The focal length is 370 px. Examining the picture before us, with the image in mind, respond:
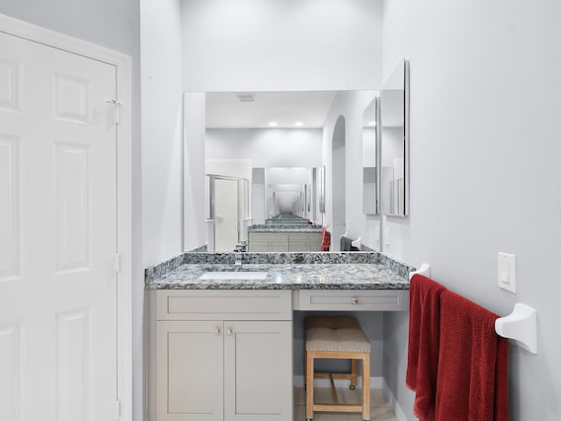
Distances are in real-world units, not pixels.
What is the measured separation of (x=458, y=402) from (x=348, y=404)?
1.18m

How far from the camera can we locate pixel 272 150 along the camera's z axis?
8.70ft

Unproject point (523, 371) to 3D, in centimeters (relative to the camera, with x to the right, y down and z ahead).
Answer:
(68, 45, 101)

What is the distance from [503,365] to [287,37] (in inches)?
87.5

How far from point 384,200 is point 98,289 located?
170cm

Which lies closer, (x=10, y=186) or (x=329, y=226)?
(x=10, y=186)

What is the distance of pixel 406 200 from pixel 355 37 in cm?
122

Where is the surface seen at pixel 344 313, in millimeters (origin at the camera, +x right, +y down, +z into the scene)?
(441, 714, 2523)

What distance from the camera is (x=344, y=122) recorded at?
8.34 feet

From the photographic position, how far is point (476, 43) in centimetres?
124

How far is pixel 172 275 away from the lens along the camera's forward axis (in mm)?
2138

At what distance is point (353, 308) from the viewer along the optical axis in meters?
1.93

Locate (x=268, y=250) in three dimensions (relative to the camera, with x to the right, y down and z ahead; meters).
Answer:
(-0.09, 0.28, 2.53)

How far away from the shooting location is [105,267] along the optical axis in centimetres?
177

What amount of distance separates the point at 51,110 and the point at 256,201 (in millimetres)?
1355

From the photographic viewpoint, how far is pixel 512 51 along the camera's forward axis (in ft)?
3.43

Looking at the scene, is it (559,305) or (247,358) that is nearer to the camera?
(559,305)

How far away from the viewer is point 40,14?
154 centimetres

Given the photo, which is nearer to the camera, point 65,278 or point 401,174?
point 65,278

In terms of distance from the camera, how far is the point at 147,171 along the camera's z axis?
78.3 inches

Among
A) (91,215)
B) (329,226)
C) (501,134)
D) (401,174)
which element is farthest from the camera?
(329,226)

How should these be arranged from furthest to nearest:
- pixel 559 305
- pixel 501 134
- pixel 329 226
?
pixel 329 226 > pixel 501 134 > pixel 559 305

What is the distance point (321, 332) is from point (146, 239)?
112 cm
